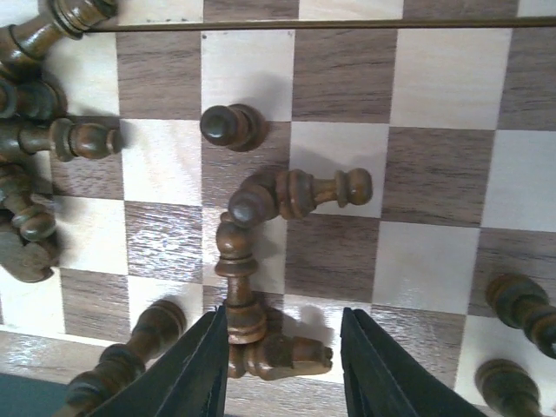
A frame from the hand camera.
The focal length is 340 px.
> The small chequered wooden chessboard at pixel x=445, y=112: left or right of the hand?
Right.
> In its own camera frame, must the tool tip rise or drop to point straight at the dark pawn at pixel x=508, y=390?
Down.
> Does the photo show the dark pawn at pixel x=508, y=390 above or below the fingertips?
Below.
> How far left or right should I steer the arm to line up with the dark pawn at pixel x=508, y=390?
6.9 cm right.
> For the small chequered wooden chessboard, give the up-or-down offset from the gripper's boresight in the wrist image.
5.4 cm up.
